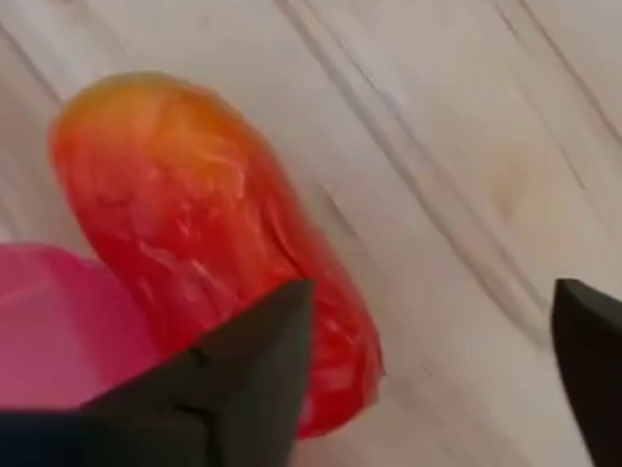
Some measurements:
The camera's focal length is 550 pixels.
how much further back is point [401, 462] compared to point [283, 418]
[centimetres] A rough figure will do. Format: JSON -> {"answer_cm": 11}
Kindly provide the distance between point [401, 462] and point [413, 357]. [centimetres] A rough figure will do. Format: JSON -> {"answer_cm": 4}
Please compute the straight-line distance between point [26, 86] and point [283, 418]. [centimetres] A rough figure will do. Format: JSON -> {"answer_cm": 16}
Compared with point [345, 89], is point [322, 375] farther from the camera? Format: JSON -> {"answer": false}
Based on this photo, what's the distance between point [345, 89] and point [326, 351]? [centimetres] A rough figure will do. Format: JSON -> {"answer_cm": 9}
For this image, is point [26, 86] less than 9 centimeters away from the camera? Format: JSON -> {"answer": false}
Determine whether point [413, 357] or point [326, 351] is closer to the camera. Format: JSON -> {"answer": "point [326, 351]"}
